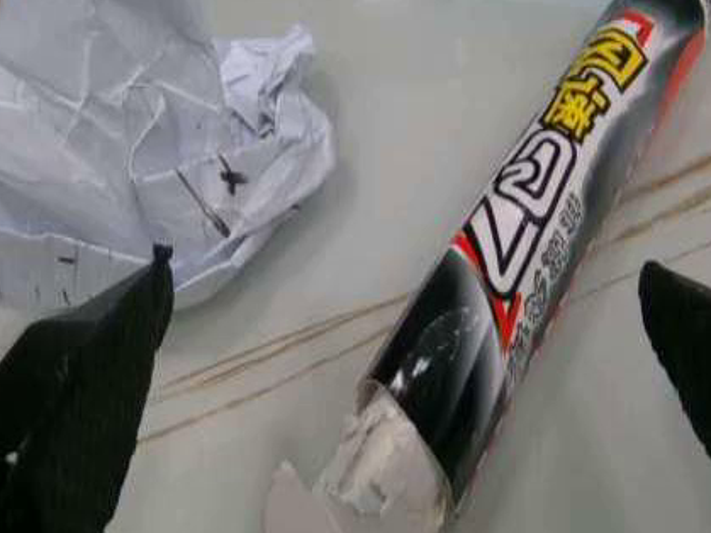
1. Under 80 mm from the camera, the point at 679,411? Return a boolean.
False
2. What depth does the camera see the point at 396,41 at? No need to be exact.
225 mm.
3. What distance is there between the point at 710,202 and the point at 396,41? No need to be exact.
123 mm.
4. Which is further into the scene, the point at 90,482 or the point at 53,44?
The point at 53,44.
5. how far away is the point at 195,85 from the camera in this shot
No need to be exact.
150 mm.
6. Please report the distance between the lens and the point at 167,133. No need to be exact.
147 mm.
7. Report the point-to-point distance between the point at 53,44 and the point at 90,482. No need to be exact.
89 mm.
